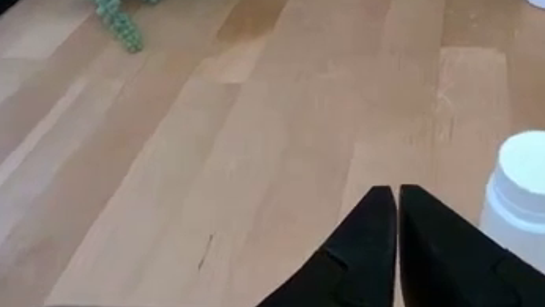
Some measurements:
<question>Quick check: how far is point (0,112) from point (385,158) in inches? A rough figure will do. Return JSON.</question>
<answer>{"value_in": 12}</answer>
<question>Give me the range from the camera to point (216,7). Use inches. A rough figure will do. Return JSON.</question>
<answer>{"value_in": 19}</answer>
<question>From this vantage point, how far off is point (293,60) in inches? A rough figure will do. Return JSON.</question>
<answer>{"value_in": 15}</answer>
